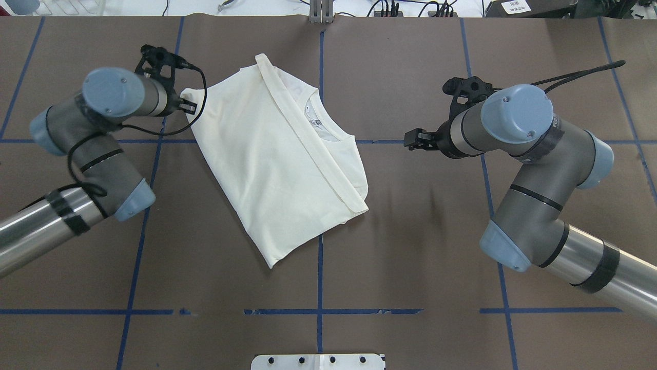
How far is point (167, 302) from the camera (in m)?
0.759
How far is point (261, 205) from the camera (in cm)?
81.5
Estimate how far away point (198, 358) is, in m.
0.721
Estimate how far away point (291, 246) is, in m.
0.788
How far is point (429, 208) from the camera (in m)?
0.841
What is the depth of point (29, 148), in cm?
88.8
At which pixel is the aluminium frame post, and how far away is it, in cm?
(321, 11), 99.0 cm
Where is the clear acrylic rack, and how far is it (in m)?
(52, 7), 1.160 m
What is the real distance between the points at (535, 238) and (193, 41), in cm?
94.9
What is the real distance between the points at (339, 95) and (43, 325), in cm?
83.1
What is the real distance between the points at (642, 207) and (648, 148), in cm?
16.3
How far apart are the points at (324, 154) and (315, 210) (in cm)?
14.1
